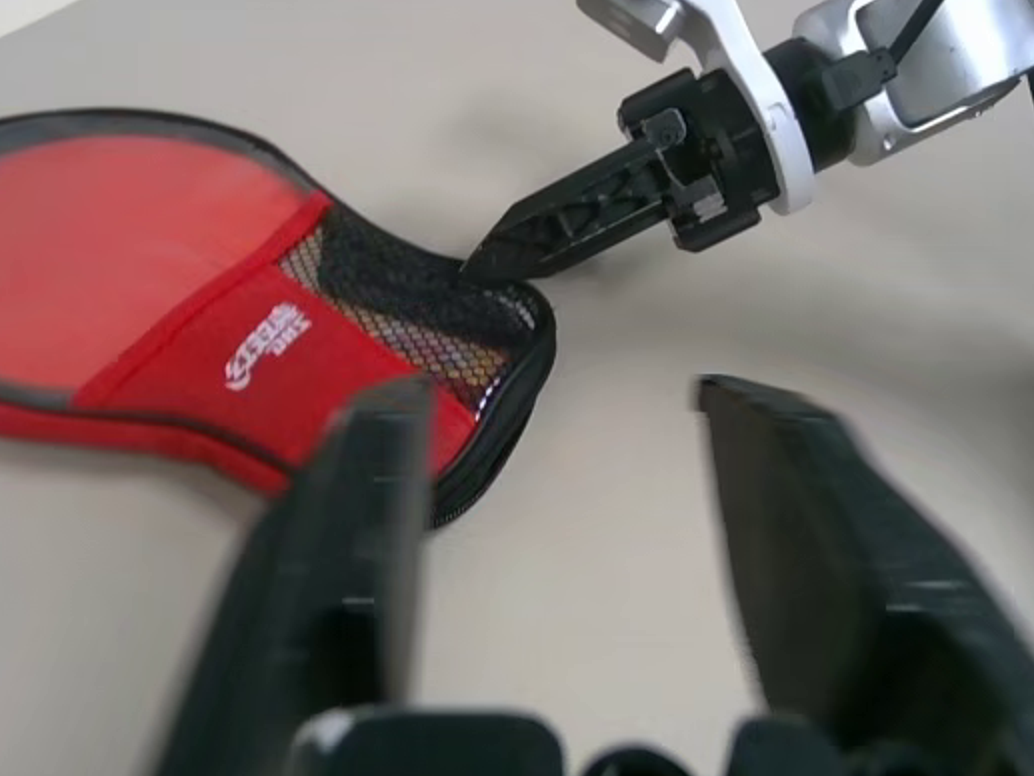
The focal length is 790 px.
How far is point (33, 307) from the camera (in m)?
0.289
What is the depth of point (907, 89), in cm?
25.7
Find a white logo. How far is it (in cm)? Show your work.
Pixel: (287, 321)
Opposite edges: (227, 381), (299, 309)
Apparent size = √((299 - 227)² + (381 - 309)²) = 102 px
Real size ≈ 3.7 cm
Distance = focal length · real size / apparent size = 790 · 3.7 / 102 = 28.7 cm
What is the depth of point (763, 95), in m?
0.248
